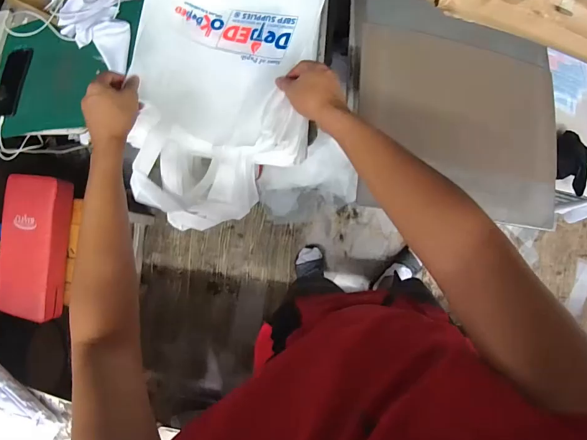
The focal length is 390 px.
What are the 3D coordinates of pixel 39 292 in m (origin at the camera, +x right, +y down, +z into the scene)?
(-0.660, 0.185, 0.832)

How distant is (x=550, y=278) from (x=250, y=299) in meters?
1.34

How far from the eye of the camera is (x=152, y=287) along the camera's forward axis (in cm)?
142.5

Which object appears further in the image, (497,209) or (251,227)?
(251,227)

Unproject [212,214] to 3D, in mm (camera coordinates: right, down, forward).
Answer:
(-135, -9, 634)

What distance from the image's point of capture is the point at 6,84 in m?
0.68

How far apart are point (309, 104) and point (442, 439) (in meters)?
0.40

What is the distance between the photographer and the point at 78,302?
1.156 ft

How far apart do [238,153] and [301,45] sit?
0.694 ft

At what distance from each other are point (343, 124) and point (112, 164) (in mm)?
277

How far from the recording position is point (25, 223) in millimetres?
868

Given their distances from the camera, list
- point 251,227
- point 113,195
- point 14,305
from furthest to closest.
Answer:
point 251,227
point 14,305
point 113,195

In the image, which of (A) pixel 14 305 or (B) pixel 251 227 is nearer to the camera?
(A) pixel 14 305

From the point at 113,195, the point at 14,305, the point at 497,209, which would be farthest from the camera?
the point at 14,305

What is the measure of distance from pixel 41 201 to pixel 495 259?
1042 millimetres

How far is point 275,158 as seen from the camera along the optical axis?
619 millimetres

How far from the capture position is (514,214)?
0.59 metres

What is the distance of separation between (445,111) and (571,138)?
404mm

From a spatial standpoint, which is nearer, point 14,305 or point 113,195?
point 113,195

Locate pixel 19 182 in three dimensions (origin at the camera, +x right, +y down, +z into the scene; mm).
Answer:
(-770, -116, 883)

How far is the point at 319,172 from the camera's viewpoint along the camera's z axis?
145.7 centimetres

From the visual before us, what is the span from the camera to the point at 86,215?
392mm

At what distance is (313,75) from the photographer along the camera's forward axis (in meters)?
0.48
